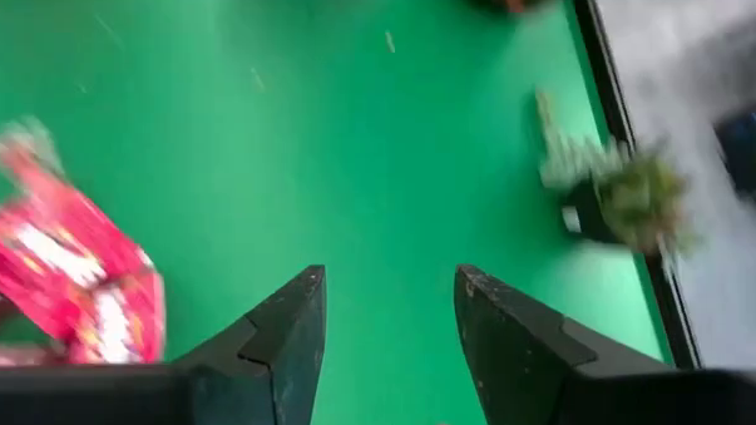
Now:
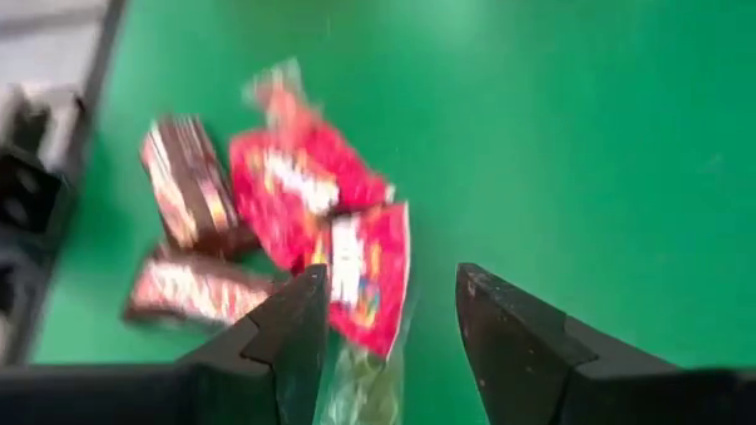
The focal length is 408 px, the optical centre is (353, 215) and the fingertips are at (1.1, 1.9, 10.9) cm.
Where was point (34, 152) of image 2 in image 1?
out of view
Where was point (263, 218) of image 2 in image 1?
[27, 294]
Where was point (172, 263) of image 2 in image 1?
out of view
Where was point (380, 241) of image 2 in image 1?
[140, 309]
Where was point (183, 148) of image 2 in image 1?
out of view
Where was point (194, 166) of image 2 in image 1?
out of view
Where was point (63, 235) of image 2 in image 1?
out of view
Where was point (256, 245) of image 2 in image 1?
[19, 321]
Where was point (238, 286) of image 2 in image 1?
[4, 360]
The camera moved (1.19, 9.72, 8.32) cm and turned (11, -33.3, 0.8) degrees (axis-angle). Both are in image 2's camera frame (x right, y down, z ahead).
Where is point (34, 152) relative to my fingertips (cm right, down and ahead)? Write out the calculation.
Match in image 1: out of view, so can't triangulate
Estimated depth: about 21.7 cm
Right of the camera: about -17.2 cm
Down from the camera: about -3.4 cm
Offset = (right, down, depth) - fingertips = (-17.2, -3.4, 21.7) - (1.1, 1.9, 10.9) = (-18.3, -5.3, 10.8) cm
If I closed now, would that point be between the fingertips? no
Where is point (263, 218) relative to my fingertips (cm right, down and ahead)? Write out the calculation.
Match in image 1: (27, 294)
Lens distortion: small
Corrected for the turn = (27, 294) rotated by (-11, 33.3, -0.8) degrees = (310, 356)
Parallax in y = 356 - 218 = 138 px
Pixels from centre = 356 - 215 = 141 px
Depth = (focal length * move down - pixels from centre * move ahead) / parallax = (408 * 9.72 - 141 * 8.32) / 138 = (3965.76 - 1173.12) / 138 = 2792.64 / 138 = 20.2 cm
Right of the camera = (x - centre x) * depth / focal length = (263 - 353) * 20.2 / 408 = -4.5 cm
Down from the camera = (y - centre y) * depth / focal length = (218 - 215) * 20.2 / 408 = 0.1 cm
Offset = (right, down, depth) - fingertips = (-4.5, 0.1, 20.2) - (1.1, 1.9, 10.9) = (-5.6, -1.8, 9.3) cm
If I closed now, would that point be between the fingertips? no
